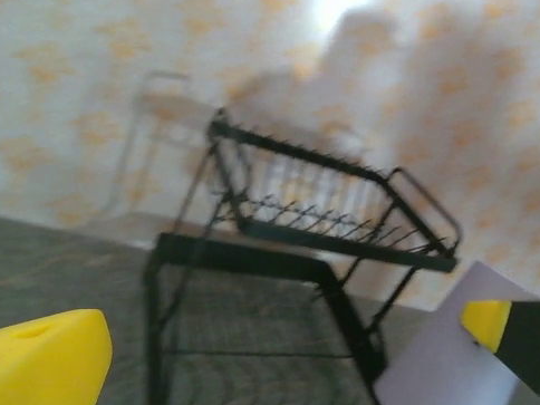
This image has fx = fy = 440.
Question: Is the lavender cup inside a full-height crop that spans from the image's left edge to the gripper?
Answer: no

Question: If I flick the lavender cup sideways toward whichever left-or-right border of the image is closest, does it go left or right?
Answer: right

